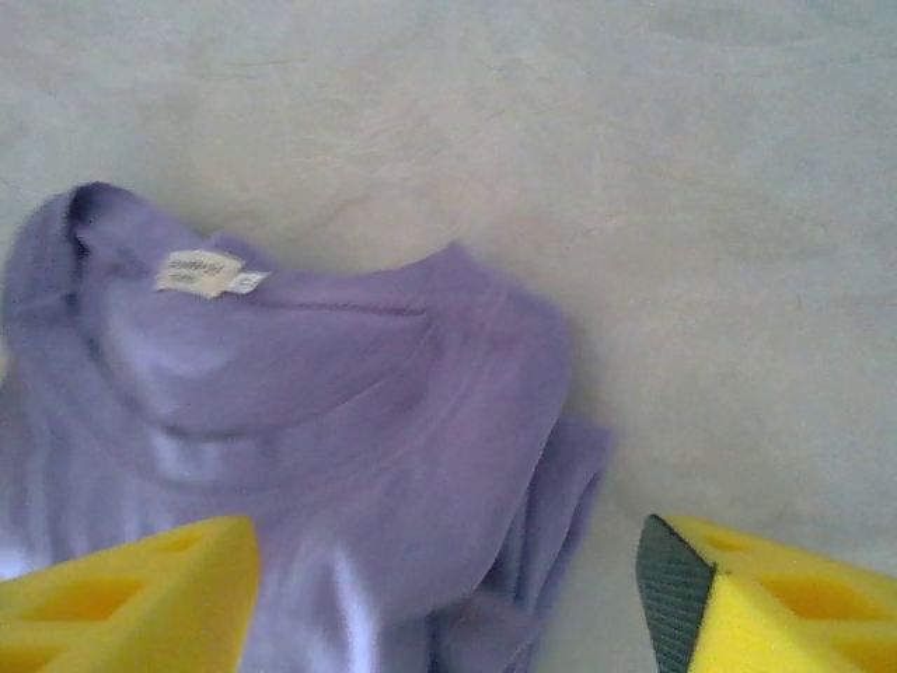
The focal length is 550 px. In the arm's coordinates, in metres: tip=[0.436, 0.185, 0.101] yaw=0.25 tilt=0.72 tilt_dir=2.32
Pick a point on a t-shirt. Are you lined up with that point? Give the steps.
T-shirt: at (323, 435)
Going straight down, the gripper lands at: (548, 496)
Error right in the image ≈ -0.063 m
Error up in the image ≈ 0.018 m
Image right, in the arm's axes = (cos(yaw), sin(yaw)) = (cos(0.25), sin(0.25)) = (0.969, 0.247)
Image up, in the arm's axes = (-sin(yaw), cos(yaw)) = (-0.247, 0.969)
Move = error right · image right + error up · image up = -0.063 · (0.969, 0.247) + 0.018 · (-0.247, 0.969) = (-0.065, 0.002) m
Goal = tip + move = (0.436, 0.185) + (-0.065, 0.002) = (0.371, 0.187) m
Distance to move = √((-0.065)² + 0.002²) = 0.065 m
Lined up (within 0.02 m)? 0.065 ≥ 0.02, so no
